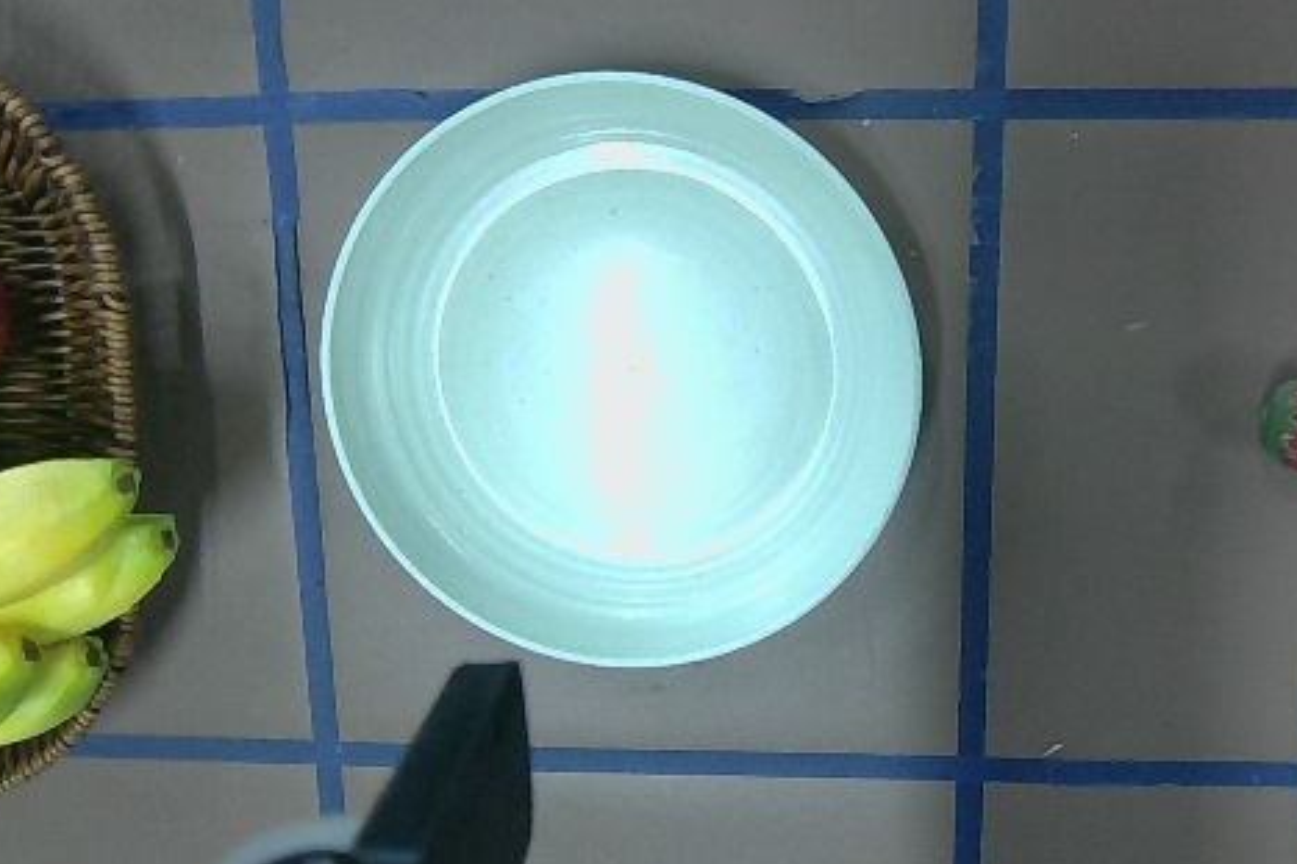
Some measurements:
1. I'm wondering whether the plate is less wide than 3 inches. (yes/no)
No.
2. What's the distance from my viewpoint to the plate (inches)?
17.2 inches.
